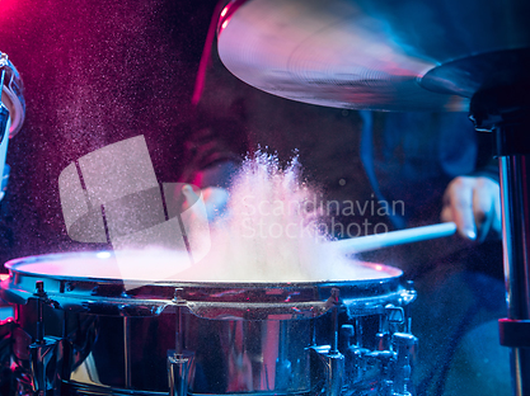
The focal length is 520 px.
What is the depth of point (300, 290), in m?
0.458
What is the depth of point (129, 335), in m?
0.466
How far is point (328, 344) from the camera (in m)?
0.474
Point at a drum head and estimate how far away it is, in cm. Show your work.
Position in the image: (190, 290)
Edge pixels: (6, 282), (411, 297)
Span in the image = √((411 − 6)² + (297 − 282)²) = 405 px
Physical span ≈ 36.3 cm
Distance = focal length × physical span ÷ span in the image = 520 × 36.3 ÷ 405 = 46.6 cm
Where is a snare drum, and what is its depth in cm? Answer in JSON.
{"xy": [197, 339], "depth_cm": 45.8}
